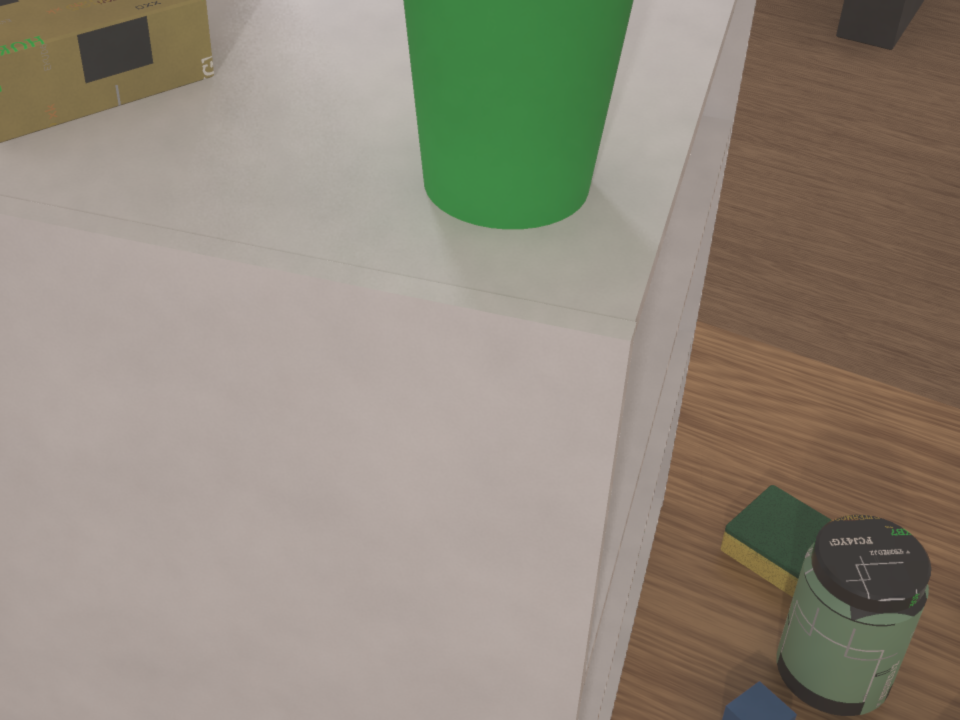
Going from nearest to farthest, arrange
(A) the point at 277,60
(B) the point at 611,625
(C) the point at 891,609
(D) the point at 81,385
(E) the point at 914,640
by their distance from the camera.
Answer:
(D) the point at 81,385 < (A) the point at 277,60 < (B) the point at 611,625 < (C) the point at 891,609 < (E) the point at 914,640

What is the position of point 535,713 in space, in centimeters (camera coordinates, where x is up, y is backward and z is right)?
(-12.2, -43.8, 1.9)

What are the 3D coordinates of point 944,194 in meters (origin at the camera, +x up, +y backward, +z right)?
(0.349, -2.675, 0.979)

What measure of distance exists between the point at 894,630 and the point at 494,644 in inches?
16.73

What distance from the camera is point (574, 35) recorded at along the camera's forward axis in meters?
0.324

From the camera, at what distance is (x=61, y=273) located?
1.214 ft

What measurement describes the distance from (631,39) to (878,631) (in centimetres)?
44.6

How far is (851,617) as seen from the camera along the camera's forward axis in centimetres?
75.9

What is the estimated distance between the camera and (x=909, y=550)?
77.6 cm

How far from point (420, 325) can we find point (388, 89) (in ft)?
0.389

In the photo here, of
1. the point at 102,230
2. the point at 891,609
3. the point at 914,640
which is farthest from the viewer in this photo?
the point at 914,640

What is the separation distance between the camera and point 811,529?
912 millimetres

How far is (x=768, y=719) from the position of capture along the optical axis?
2.565 feet

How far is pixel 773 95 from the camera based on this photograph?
2.989 m

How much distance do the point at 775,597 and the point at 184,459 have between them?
59.2 centimetres

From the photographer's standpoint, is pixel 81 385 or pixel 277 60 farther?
pixel 277 60

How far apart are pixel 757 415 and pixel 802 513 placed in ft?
0.452

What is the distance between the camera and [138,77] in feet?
1.350

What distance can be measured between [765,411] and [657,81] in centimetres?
64.8

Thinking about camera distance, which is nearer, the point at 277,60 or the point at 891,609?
the point at 277,60

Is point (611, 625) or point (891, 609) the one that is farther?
point (891, 609)

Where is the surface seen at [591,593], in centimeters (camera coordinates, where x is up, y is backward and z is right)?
(-7.2, -39.2, 3.4)

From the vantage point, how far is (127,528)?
17.23 inches
